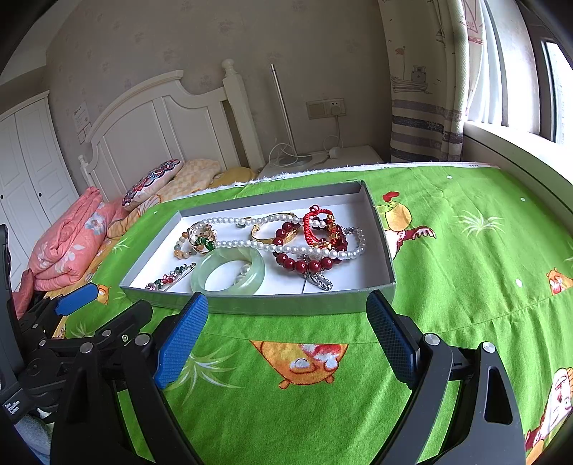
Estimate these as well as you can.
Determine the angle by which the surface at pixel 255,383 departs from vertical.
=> 90°
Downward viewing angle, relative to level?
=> 35°
